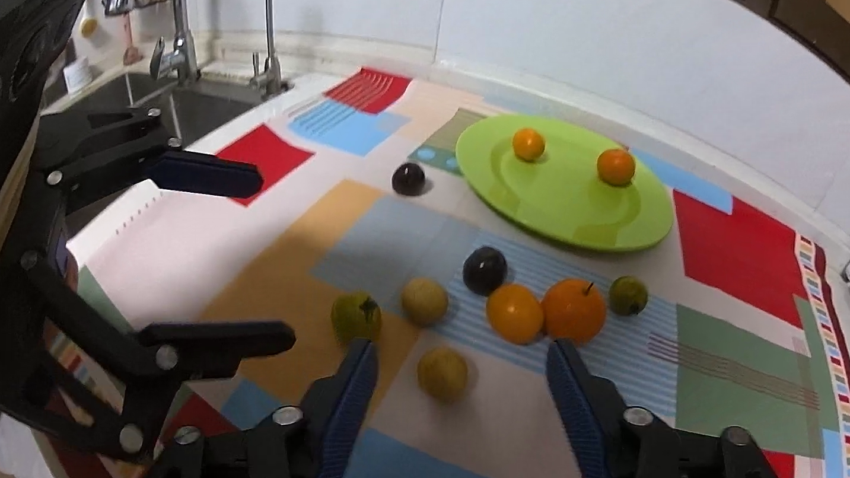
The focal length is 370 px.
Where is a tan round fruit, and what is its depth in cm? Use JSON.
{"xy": [425, 300], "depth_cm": 19.8}
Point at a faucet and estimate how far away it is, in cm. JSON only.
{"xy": [267, 80], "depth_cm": 42.3}
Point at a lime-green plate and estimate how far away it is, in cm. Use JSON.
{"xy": [557, 196], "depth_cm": 31.9}
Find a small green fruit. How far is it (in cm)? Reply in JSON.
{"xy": [356, 314], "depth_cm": 18.0}
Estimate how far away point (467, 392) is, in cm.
18.3
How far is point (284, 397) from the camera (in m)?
0.162
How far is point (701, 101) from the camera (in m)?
0.341
